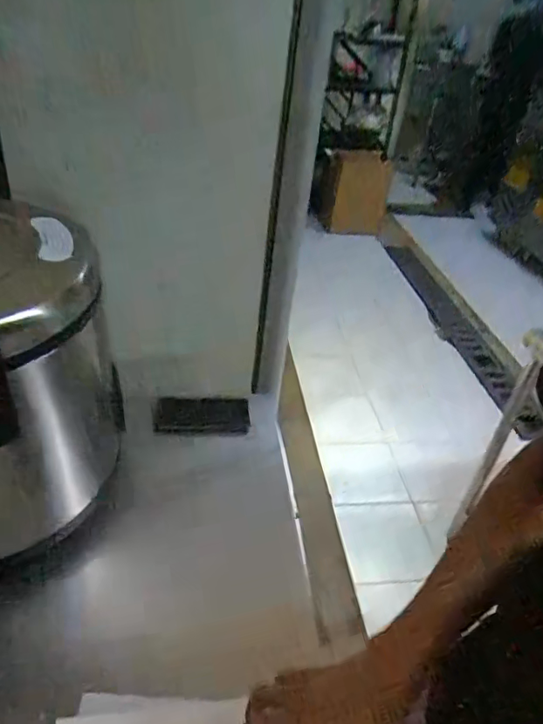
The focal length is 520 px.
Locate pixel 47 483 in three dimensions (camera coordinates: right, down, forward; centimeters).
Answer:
(-28.3, 15.4, 65.5)

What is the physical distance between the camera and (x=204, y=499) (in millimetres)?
816

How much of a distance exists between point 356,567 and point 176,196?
185.7 centimetres

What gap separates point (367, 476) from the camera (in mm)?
2076

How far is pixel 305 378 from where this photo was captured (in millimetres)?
2012

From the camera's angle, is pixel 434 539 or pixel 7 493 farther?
pixel 434 539

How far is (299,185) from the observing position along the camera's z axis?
1.06m

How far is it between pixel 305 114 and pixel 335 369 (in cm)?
130.9

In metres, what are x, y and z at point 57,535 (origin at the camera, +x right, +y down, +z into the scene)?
(-0.271, 0.219, 0.656)

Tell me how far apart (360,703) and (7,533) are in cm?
43.5

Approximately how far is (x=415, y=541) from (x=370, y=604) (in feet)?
2.57

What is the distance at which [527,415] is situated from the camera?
1373 mm

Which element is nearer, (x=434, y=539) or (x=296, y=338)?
(x=296, y=338)

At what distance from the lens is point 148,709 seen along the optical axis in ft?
1.77

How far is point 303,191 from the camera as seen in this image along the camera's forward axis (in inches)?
43.17

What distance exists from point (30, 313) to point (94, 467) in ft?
1.01

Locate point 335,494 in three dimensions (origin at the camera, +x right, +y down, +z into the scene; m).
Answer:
(0.243, 0.501, 1.962)

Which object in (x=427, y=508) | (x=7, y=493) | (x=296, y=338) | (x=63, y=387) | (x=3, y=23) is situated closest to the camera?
(x=3, y=23)

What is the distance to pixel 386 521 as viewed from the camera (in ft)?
7.03

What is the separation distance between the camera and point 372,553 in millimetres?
2125

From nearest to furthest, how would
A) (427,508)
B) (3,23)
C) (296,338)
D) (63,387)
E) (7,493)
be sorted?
(3,23), (7,493), (63,387), (296,338), (427,508)

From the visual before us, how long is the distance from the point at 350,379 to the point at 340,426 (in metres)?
0.23

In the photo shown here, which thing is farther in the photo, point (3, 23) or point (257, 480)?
point (257, 480)
